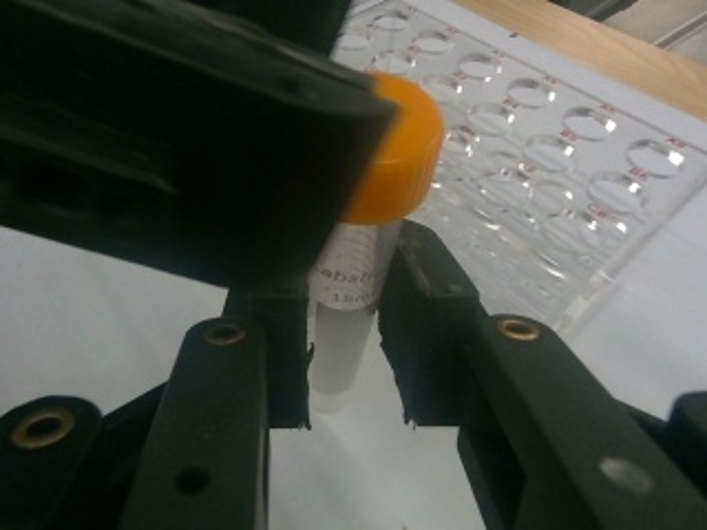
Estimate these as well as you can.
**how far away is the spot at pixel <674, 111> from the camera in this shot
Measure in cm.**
Close to 30.0 centimetres.

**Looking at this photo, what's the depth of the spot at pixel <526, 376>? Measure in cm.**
Around 6.6 centimetres.

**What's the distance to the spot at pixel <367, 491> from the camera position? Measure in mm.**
Depth: 163 millimetres.

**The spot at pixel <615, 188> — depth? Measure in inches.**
About 6.1 inches.

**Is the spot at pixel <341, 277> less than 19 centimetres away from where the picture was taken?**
yes

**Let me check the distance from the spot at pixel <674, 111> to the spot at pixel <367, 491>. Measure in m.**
Around 0.284 metres, point to point.

